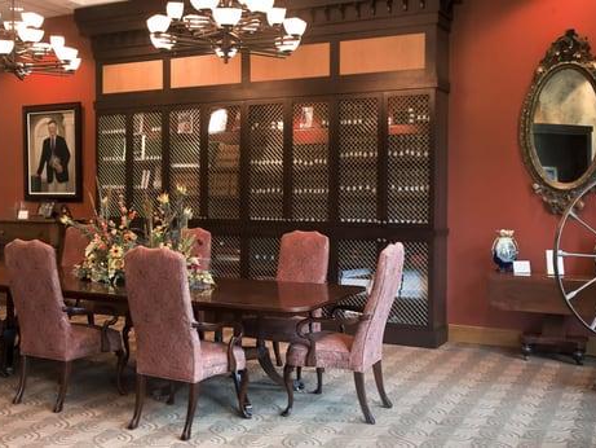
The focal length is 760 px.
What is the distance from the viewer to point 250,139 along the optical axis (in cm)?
751

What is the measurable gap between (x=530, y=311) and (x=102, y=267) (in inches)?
136

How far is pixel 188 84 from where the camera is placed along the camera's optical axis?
25.8ft

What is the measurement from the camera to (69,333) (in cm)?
472

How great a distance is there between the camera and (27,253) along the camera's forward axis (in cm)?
466

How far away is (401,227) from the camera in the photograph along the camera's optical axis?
6.85 m

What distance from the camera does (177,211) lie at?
5.09 metres

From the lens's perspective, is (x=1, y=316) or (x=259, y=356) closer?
(x=259, y=356)

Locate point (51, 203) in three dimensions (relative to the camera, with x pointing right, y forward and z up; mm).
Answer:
(-2942, 8991, 239)

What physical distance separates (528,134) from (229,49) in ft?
9.72

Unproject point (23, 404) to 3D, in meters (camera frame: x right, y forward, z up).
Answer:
(-1.76, 4.84, -1.16)

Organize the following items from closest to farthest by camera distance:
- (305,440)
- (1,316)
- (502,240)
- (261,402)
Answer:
(305,440)
(261,402)
(502,240)
(1,316)

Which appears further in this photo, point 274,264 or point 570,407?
point 274,264

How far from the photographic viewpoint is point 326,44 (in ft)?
23.4

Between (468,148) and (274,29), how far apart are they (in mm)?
2478

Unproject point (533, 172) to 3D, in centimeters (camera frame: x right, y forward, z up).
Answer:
(204, 671, 44)

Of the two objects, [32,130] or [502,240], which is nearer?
[502,240]

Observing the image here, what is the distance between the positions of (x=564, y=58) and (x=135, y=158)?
4.40 m

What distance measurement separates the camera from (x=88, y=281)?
5.30m

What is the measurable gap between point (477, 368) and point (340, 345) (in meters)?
1.86

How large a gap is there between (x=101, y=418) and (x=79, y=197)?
481 cm

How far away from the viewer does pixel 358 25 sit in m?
6.98

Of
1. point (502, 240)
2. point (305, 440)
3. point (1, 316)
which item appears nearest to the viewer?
point (305, 440)
